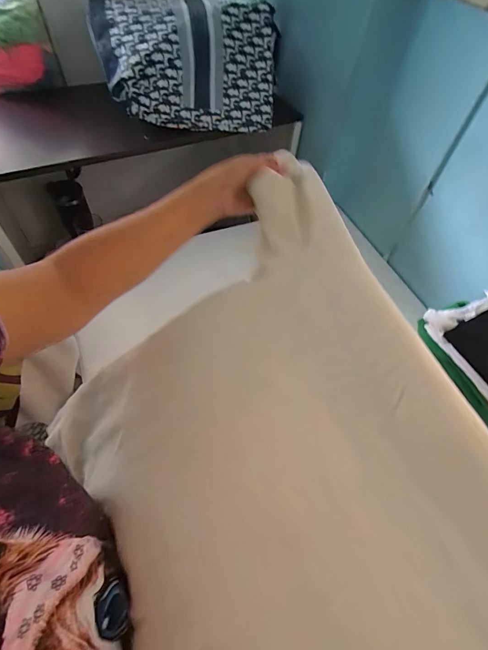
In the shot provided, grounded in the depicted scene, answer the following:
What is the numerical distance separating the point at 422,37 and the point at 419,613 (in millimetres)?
879

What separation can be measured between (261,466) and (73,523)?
0.165 meters

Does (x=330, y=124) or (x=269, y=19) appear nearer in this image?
(x=269, y=19)

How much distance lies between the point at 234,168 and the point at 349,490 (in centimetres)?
37.9

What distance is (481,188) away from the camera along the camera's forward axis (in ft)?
2.080

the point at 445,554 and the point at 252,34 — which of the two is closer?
the point at 445,554

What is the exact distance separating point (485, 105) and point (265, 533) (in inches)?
29.55

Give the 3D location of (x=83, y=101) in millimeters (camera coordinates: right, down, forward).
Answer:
(-392, -546, 815)

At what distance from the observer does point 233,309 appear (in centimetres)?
38.5

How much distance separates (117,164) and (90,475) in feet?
2.657

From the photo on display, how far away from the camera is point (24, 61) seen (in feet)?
2.511

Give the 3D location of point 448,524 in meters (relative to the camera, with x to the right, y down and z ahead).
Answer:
(0.165, 0.160, 0.265)

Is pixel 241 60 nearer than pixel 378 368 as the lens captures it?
No

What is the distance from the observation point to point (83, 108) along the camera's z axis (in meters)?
0.822

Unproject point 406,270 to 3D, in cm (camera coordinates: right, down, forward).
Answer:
(41.6, -13.9, 84.3)

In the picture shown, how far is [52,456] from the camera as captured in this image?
12.30 inches

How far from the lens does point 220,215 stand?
1.395 feet

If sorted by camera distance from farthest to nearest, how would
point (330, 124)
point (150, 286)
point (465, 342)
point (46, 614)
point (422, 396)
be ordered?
point (330, 124) > point (150, 286) > point (465, 342) > point (422, 396) > point (46, 614)

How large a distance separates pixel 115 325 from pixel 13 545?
1.823 feet

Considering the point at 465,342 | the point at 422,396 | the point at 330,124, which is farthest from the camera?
the point at 330,124

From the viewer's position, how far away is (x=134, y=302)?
2.431ft

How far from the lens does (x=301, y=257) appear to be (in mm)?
372

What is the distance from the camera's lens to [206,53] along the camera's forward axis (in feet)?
2.321
